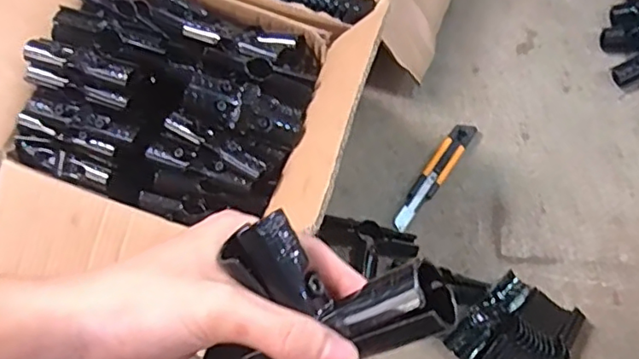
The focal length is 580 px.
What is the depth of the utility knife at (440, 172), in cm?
82.0
